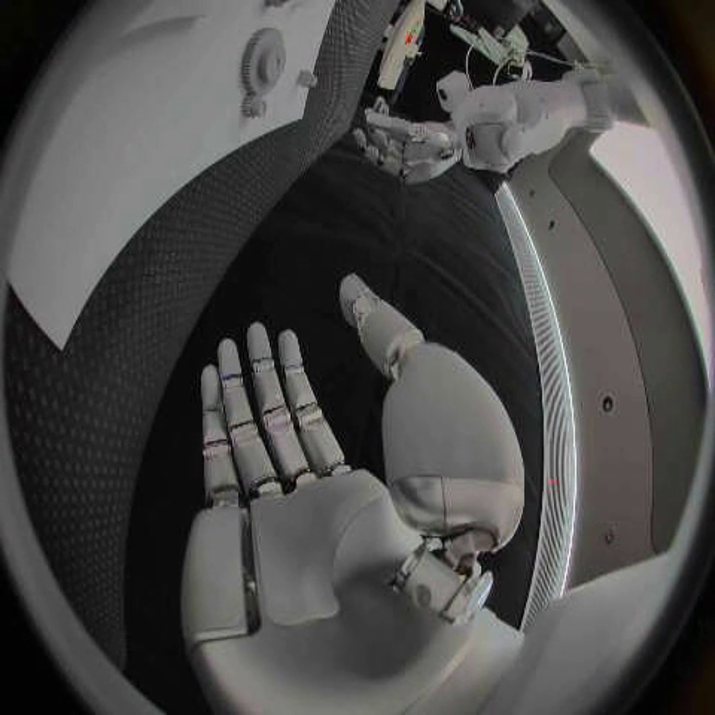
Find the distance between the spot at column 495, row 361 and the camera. 77.8 centimetres.
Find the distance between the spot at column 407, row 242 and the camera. 82.1 centimetres.
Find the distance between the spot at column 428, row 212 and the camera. 95.0 centimetres.
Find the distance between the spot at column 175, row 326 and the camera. 18.0 centimetres.
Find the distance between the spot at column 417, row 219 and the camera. 89.8 centimetres.
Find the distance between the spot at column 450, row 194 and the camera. 111.7 centimetres.
